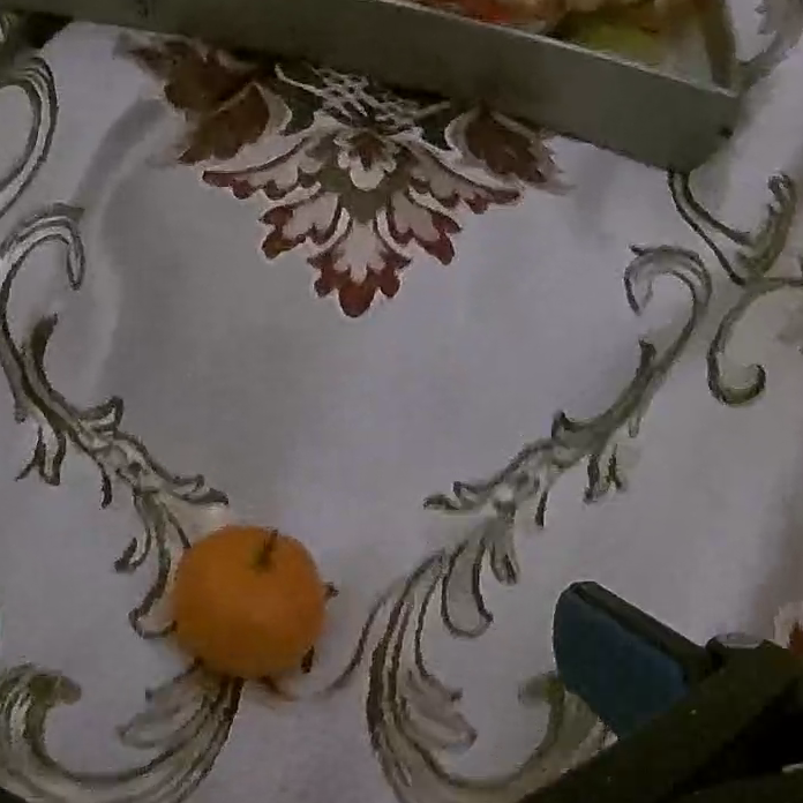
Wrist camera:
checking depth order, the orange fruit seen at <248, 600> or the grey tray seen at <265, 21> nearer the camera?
orange fruit

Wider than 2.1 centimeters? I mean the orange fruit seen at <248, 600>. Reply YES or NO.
YES

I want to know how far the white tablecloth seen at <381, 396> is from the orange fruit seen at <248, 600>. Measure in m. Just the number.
0.069

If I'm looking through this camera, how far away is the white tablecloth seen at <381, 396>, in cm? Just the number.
22.9

